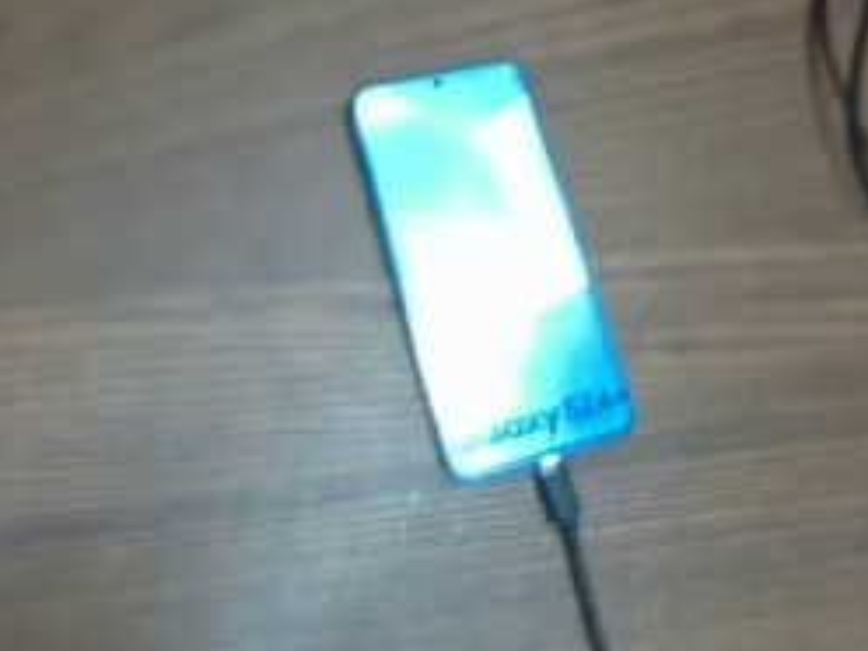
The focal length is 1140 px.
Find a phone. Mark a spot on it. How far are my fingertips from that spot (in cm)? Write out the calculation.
Where the fingertips would meet: at (425, 573), depth ≈ 9.5 cm
Phone: at (516, 355), depth ≈ 43.1 cm
Ahead = object depth - fingertip depth = 43.1 - 9.5 = 33.6 cm
Right of the fingertips ≈ 3.1 cm
Down from the fingertips ≈ 3.6 cm
Total distance = sqrt(ahead^2 + right^2 + down^2) = sqrt(33.6^2 + 3.1^2 + 3.6^2) = 33.9 cm
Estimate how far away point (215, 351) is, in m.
0.418
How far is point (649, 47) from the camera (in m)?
0.499
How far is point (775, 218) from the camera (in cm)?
48.2
